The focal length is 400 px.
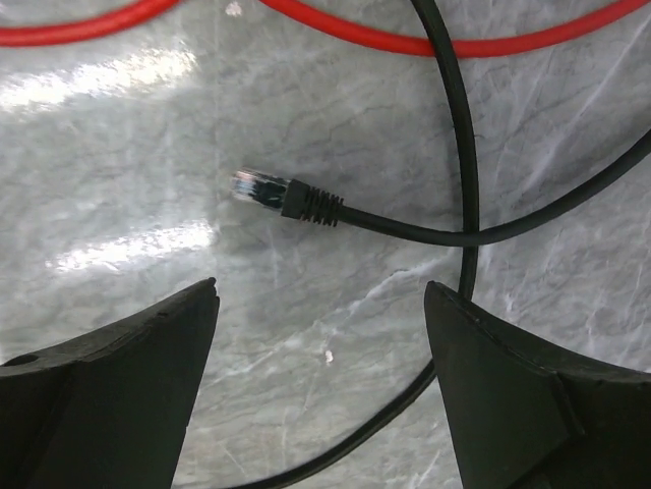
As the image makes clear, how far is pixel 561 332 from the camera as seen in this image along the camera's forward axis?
20.3cm

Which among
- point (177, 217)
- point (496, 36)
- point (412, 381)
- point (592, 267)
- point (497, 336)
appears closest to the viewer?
point (497, 336)

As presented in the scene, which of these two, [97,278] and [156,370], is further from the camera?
[97,278]

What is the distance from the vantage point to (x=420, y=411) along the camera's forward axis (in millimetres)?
220

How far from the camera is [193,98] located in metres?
0.144

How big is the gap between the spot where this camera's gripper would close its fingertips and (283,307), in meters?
0.041

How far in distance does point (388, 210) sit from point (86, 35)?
0.405 ft

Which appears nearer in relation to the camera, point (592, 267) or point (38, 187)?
point (38, 187)

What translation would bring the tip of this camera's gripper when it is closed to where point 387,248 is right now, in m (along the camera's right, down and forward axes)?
(0.029, -0.016, 0.026)

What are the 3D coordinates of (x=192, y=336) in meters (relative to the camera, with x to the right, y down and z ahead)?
(-0.044, 0.030, 0.126)

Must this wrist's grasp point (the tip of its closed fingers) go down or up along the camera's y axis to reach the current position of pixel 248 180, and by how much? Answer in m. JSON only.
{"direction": "up", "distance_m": 0.043}

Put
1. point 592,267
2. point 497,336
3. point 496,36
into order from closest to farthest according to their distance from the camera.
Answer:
1. point 497,336
2. point 496,36
3. point 592,267

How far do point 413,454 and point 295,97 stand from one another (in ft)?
0.686

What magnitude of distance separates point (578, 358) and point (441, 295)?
5.0 cm

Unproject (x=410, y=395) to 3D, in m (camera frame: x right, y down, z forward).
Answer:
(0.041, 0.081, 0.210)

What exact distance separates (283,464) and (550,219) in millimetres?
194

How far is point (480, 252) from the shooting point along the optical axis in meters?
0.180

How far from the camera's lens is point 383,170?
16.0 cm

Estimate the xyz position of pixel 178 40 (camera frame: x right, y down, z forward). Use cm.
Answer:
(-5.3, -6.9, 13.6)

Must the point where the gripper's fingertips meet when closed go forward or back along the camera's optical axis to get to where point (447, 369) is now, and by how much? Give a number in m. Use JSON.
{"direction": "back", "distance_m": 0.026}

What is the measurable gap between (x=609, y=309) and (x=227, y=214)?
0.190 meters

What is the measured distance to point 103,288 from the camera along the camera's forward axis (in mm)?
175

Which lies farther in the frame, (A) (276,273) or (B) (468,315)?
(A) (276,273)

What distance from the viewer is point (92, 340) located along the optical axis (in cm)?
9.0

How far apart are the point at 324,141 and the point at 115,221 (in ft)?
0.299

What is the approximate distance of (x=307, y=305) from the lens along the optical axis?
0.185 m

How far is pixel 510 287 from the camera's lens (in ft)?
0.619
